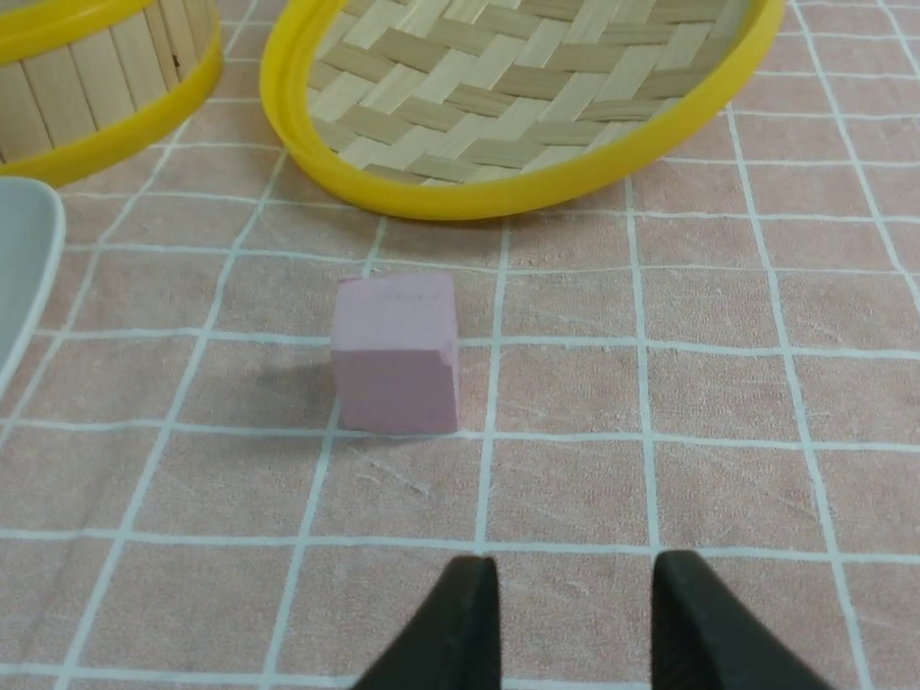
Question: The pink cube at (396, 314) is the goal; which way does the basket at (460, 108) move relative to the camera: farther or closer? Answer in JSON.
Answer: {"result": "closer"}

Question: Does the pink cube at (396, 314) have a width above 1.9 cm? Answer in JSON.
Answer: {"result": true}

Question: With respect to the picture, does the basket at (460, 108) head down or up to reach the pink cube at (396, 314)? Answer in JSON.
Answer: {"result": "down"}

